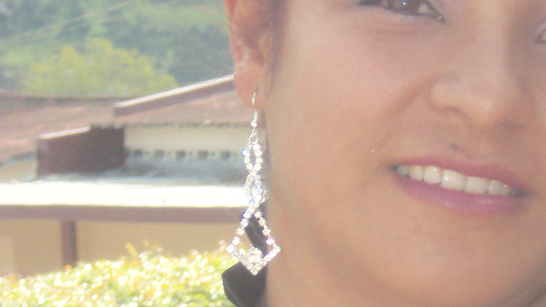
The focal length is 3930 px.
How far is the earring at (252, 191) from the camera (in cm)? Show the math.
Opposite edges: (254, 109), (276, 255)
True size ≈ 5.6 cm
Size in pixels = √((276 - 254)² + (255 - 109)²) = 148 px
Distance from the camera = focal length · true size / size in pixels = 3930 · 5.6 / 148 = 148.7 cm
